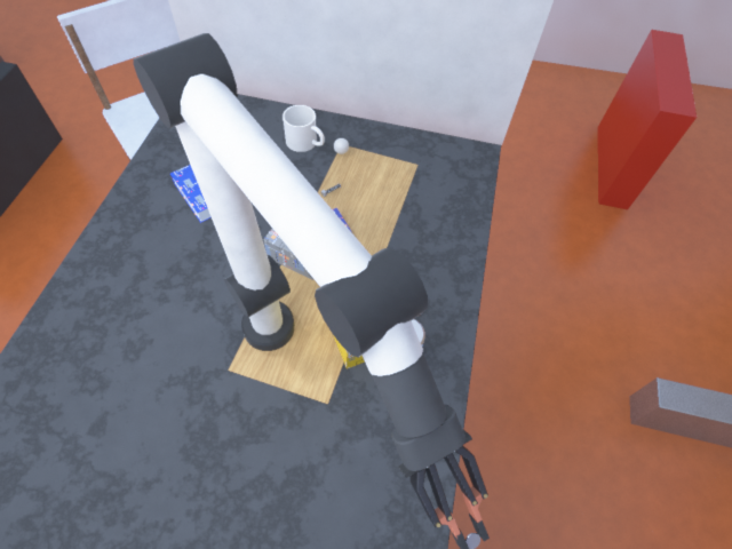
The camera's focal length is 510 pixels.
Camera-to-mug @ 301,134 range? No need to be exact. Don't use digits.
four feet

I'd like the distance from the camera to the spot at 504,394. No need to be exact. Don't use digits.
seven feet

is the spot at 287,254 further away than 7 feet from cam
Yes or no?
no

